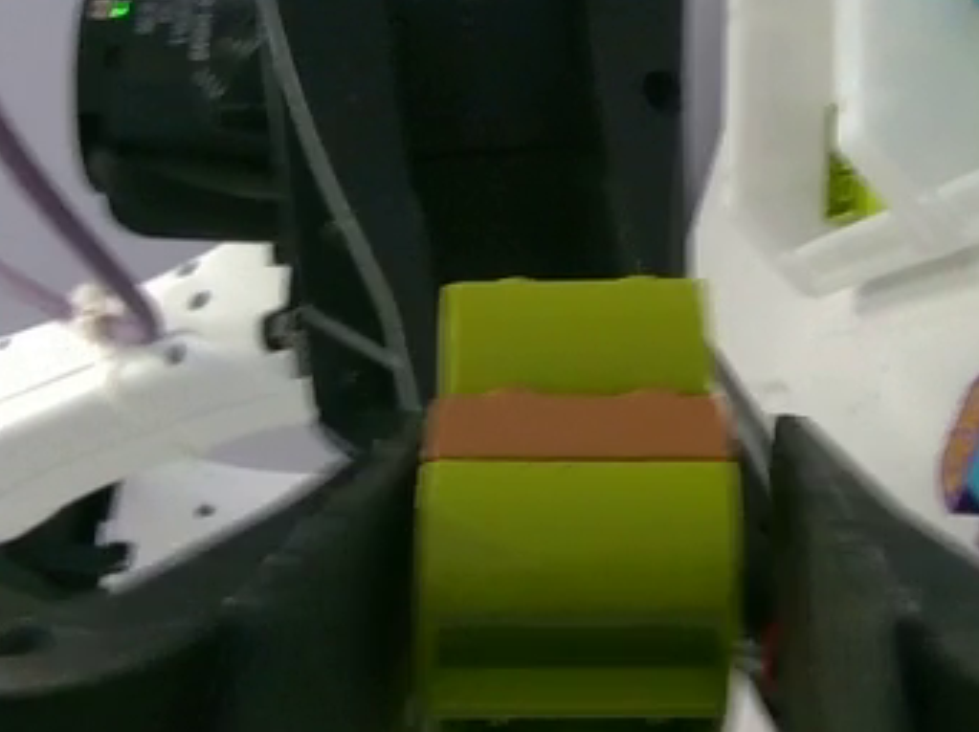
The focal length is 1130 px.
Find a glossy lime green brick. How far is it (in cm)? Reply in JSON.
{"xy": [612, 337], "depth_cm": 13.1}
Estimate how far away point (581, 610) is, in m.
0.110
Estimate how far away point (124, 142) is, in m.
0.275
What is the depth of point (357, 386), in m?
0.217
